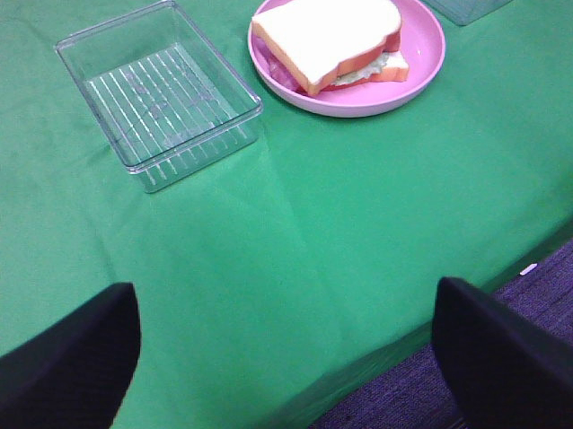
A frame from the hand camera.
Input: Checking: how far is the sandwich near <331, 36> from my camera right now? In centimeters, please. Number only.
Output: 45.7
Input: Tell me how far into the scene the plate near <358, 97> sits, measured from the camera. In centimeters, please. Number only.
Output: 46.1
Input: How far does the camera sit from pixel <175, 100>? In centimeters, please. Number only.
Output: 46.5
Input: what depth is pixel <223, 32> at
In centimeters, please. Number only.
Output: 51.9
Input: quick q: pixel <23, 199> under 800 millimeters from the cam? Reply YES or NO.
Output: YES
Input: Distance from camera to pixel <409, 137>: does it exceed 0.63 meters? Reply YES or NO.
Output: NO
